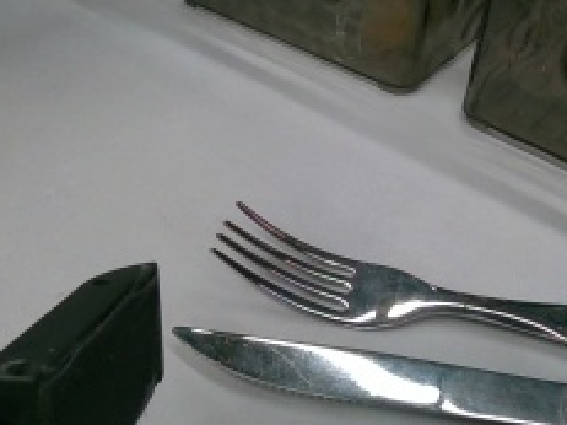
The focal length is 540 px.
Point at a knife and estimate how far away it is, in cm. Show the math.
Position in the image: (369, 379)
Edges: (404, 406), (411, 359)
Apparent size = √((411 − 404)² + (406 − 359)²) = 48 px
Actual size ≈ 1.3 cm
Depth = focal length × actual size ÷ apparent size = 540 × 1.3 ÷ 48 = 14.6 cm
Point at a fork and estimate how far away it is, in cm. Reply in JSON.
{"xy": [362, 293], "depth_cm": 16.2}
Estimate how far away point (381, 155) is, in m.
0.204
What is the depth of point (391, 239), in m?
0.177
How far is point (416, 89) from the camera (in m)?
0.231
